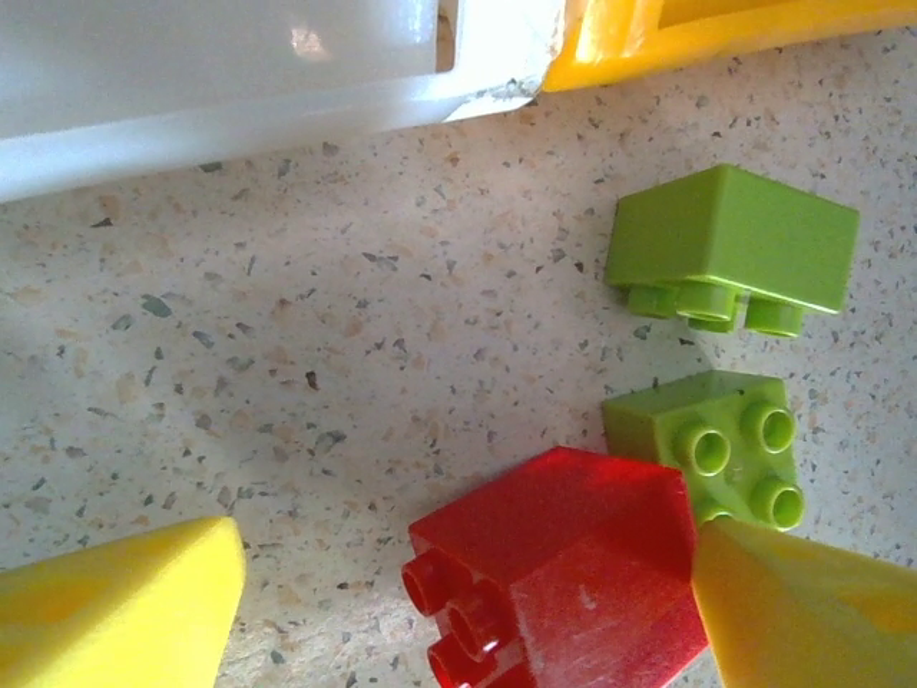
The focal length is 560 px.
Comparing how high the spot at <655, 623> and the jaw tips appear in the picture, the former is lower.
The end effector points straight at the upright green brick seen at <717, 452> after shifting 47 millimeters right and 7 millimeters up.
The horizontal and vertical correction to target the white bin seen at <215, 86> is 30 millimeters left and 70 millimeters up.
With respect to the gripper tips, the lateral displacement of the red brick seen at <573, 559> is 16 millimeters right.
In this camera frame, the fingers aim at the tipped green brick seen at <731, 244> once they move up.
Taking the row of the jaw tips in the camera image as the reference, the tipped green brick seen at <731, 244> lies above it.
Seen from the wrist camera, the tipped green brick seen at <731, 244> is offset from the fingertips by 44 millimeters right.
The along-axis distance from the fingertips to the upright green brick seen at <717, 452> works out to 17 millimeters.
